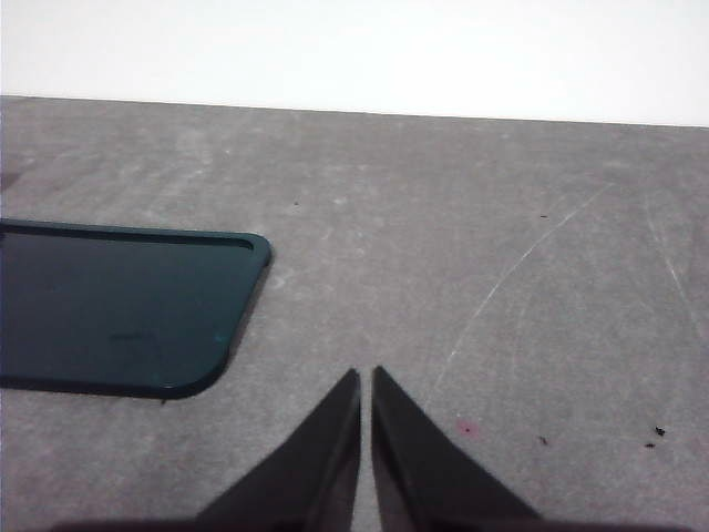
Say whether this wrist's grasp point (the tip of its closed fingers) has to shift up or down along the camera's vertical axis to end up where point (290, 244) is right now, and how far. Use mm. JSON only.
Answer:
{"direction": "up", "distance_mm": 46}

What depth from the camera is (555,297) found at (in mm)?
352

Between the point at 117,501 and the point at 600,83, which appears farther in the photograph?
the point at 600,83

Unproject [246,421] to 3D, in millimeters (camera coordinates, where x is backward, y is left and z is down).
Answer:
(-255, 59, 80)

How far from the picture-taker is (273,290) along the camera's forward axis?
349 mm

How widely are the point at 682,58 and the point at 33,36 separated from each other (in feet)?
2.782

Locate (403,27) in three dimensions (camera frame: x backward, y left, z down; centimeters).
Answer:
(-63.5, -5.1, -30.1)

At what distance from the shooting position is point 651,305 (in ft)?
1.141

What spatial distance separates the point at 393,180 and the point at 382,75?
0.225m

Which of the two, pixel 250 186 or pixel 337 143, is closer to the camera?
pixel 250 186

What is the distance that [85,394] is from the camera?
10.49 inches

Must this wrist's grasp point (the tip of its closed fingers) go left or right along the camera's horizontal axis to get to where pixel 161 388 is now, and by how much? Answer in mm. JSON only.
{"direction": "left", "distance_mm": 108}

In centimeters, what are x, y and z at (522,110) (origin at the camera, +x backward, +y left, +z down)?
(-68.4, -21.7, -21.1)

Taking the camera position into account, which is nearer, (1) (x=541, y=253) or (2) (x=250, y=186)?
(1) (x=541, y=253)

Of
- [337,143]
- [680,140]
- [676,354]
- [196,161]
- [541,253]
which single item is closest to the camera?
[676,354]

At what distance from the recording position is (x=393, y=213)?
1.487ft

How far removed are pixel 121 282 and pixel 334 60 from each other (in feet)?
1.450

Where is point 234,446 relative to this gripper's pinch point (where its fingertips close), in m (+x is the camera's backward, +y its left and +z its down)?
(-0.119, 0.063, 0.058)

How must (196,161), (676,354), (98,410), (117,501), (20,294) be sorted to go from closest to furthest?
(117,501) → (98,410) → (676,354) → (20,294) → (196,161)

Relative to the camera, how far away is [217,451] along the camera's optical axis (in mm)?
239

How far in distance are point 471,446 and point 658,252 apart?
267 millimetres

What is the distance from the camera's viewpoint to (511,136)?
639 mm

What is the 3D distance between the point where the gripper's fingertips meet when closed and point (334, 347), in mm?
182

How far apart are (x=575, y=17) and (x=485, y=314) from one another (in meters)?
0.477

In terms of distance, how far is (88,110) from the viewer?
0.672 metres

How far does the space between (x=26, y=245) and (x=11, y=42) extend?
1.510ft

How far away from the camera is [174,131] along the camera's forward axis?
2.018 feet
